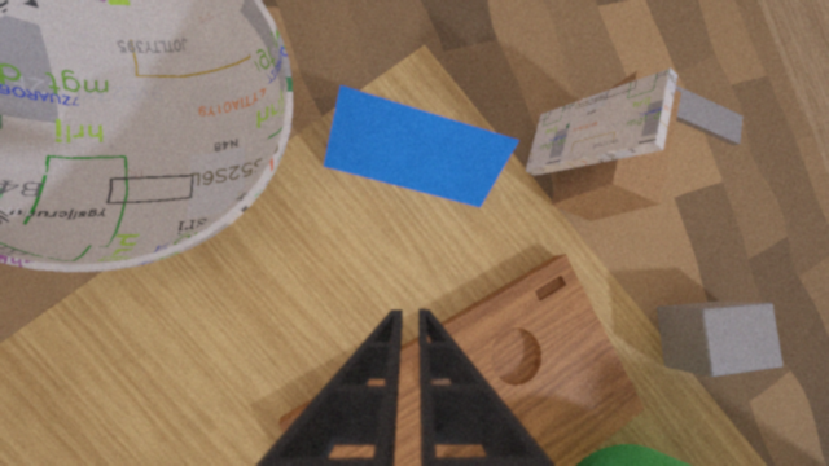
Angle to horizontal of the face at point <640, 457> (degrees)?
88 degrees
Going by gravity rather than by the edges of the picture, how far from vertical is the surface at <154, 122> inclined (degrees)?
90 degrees
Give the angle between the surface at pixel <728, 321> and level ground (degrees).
0 degrees
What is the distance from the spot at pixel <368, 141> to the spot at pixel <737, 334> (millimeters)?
272 mm
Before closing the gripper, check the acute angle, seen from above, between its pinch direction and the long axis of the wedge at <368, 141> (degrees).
12 degrees
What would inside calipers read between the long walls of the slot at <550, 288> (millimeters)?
8 mm
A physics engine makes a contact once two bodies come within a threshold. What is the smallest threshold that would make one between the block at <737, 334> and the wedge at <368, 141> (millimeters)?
154 mm
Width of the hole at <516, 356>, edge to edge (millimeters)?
35 mm
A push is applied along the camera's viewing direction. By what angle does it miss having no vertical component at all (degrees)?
73 degrees
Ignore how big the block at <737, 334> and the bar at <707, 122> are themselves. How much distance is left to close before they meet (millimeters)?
133 mm
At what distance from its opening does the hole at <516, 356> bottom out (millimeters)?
7 mm
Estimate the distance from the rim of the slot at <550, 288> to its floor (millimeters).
6 mm
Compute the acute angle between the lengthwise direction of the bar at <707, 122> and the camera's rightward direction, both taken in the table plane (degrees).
15 degrees
